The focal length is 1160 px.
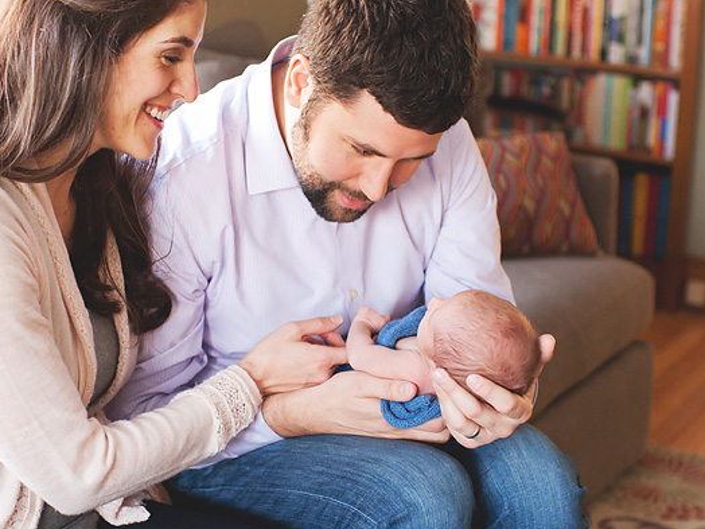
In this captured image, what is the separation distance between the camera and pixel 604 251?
112 inches

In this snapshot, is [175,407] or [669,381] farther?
[669,381]

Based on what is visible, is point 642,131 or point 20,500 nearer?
point 20,500

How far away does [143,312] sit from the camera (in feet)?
4.94

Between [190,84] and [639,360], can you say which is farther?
[639,360]

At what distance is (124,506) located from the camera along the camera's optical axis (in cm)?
137

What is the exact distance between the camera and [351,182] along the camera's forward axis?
4.96 ft

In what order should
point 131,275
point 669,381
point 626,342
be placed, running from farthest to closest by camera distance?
point 669,381
point 626,342
point 131,275

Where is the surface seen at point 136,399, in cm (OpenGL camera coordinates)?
(-29, -18, -155)

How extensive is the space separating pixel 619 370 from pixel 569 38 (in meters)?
1.76

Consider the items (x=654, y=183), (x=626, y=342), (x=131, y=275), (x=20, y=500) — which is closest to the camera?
(x=20, y=500)

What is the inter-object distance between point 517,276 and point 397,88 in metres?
1.17

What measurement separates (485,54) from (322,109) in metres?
2.69

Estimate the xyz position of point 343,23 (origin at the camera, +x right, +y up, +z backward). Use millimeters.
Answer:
(-11, 290, -1408)

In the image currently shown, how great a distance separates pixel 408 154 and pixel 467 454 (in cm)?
42

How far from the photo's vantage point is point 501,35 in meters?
4.05

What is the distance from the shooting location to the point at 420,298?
176 centimetres

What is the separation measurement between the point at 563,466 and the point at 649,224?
2545 millimetres

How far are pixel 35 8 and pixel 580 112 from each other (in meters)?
2.99

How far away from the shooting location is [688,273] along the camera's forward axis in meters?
3.90

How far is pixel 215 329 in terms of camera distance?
63.9 inches

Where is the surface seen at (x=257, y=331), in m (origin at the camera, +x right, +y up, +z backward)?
(-0.13, -0.09, -1.61)

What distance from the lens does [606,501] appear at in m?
2.54
